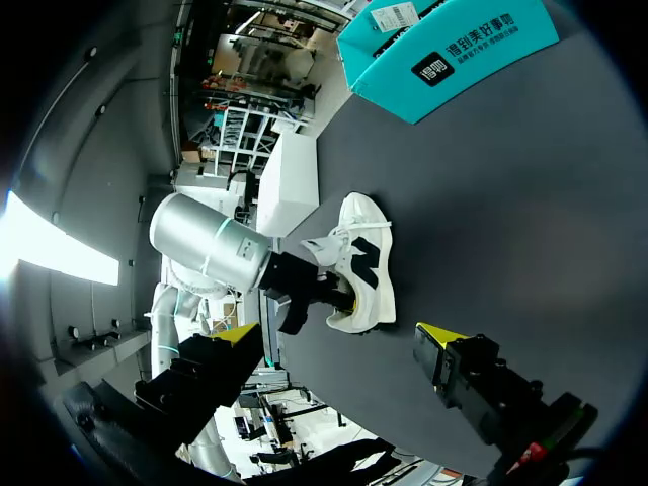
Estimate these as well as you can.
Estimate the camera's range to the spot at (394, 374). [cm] Approximately 36.9cm.
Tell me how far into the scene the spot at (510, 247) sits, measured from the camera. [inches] It's about 8.4in away.
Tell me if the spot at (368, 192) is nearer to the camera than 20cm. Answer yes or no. No
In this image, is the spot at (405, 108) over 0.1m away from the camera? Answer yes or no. Yes
